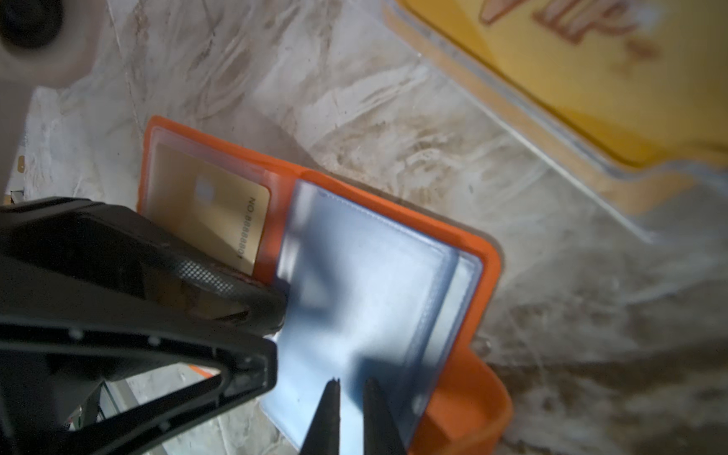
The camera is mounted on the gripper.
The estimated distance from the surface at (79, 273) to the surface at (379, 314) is 110 millimetres.
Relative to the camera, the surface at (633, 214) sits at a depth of 67 millimetres.
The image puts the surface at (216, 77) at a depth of 146 millimetres.
